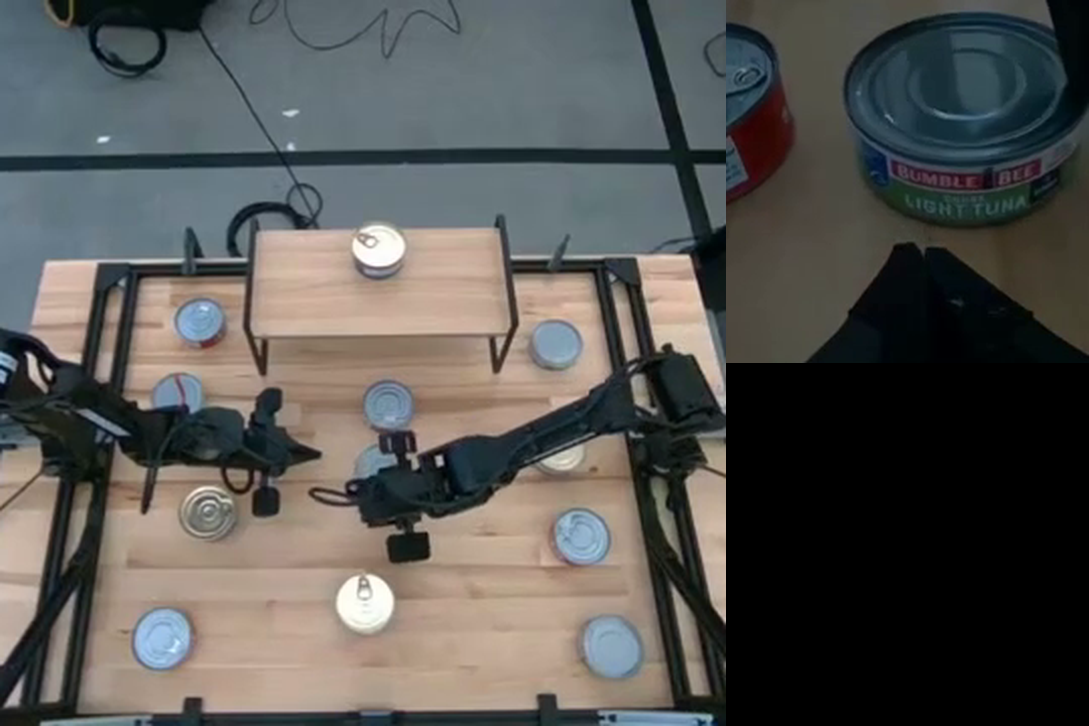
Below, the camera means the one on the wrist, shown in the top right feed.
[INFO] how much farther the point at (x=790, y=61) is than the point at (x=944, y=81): 8 centimetres
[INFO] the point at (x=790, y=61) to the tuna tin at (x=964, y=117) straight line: 12 centimetres
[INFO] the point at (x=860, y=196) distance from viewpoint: 20 centimetres
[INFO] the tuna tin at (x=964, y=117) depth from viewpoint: 18 centimetres
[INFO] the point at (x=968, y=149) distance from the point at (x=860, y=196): 5 centimetres
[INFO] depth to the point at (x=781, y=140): 21 centimetres
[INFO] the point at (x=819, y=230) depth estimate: 19 centimetres
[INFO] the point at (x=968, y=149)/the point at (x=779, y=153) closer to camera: The point at (x=968, y=149)
